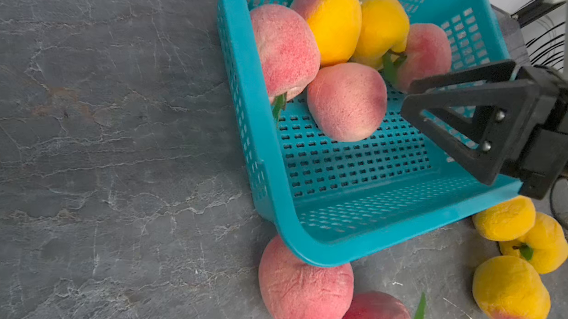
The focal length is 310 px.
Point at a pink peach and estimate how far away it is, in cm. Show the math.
Location: (348, 88)
Endpoints: (307, 102), (386, 102)
Span in the image = 386 - 307 = 79 px
Physical span ~ 7.1 cm
Depth = focal length * physical span / span in the image = 310 * 7.1 / 79 = 27.9 cm
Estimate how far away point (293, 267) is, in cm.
21.8
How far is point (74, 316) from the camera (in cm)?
19.6
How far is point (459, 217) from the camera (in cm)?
24.2
